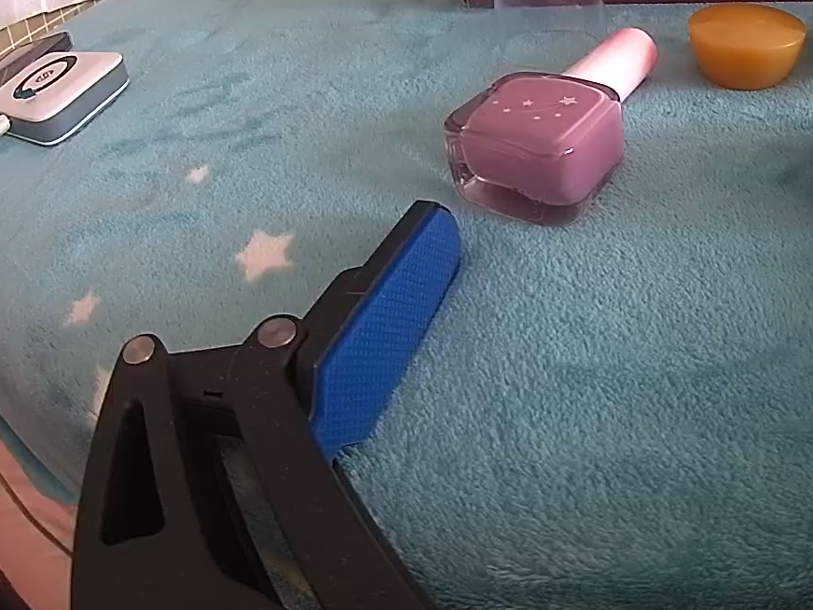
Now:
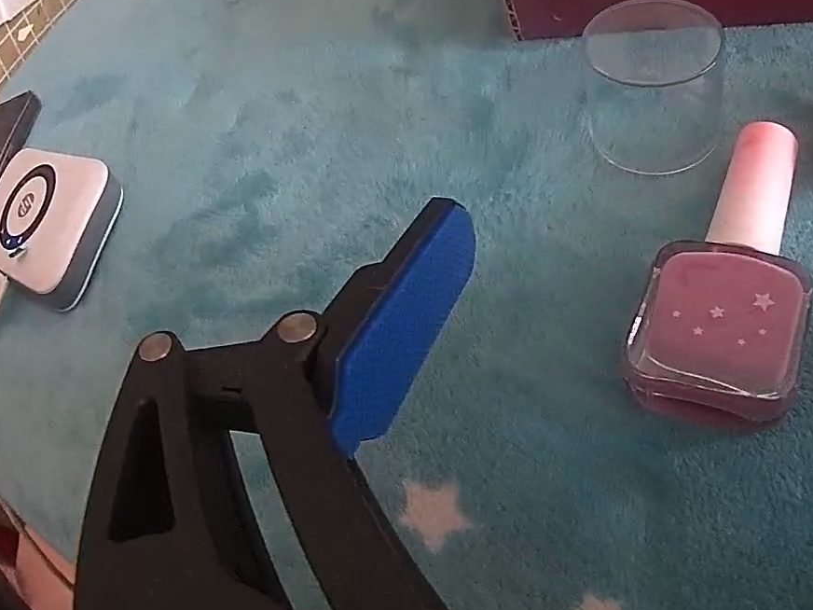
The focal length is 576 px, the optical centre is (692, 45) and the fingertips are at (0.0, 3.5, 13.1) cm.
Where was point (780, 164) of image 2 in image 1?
[630, 50]
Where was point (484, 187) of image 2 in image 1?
[404, 75]
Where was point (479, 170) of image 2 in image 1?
[405, 67]
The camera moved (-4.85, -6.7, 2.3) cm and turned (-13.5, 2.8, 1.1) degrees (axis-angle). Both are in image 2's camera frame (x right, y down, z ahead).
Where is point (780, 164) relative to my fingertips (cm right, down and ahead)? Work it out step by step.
Same point in image 1: (630, 50)
Lens distortion: small
With the camera's turn undone = (630, 50) rotated by (13.5, -2.8, -1.1) degrees = (598, -87)
Parallax in y = -87 - 164 = -251 px
Pixels from centre = -87 - 45 = -132 px
Depth = (focal length × move down - pixels from centre × move ahead) / parallax = (576 × (-6.7) - (-132) × 2.3) / (-251) = (-3859.2 - (-303.6)) / (-251) = -3555.6 / (-251) = 14.2 cm
Right of the camera = (x - centre x) × depth / focal length = (780 - 692) × 14.2 / 576 = 2.2 cm
Down from the camera = (y - centre y) × depth / focal length = (164 - 45) × 14.2 / 576 = 2.9 cm
Offset = (right, down, depth) - fingertips = (2.2, 2.9, 14.2) - (0.0, 3.5, 13.1) = (2.2, -0.6, 1.1) cm
Would the fingertips close on that exact spot? maybe
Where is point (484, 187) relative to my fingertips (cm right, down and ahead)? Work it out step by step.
Same point in image 1: (404, 75)
Lens distortion: large, but it mostly cancels out here
With the camera's turn undone = (404, 75) rotated by (13.5, -2.8, -1.1) degrees = (363, -57)
Parallax in y = -57 - 187 = -244 px
Pixels from centre = -57 - 45 = -102 px
Depth = (focal length × move down - pixels from centre × move ahead) / parallax = (576 × (-6.7) - (-102) × 2.3) / (-244) = (-3859.2 - (-234.6)) / (-244) = -3624.6 / (-244) = 14.9 cm
Right of the camera ≈ -5.7 cm
Down from the camera ≈ 3.9 cm
Offset = (right, down, depth) - fingertips = (-5.7, 3.9, 14.9) - (0.0, 3.5, 13.1) = (-5.7, 0.4, 1.8) cm
Would the fingertips close on that exact spot? no
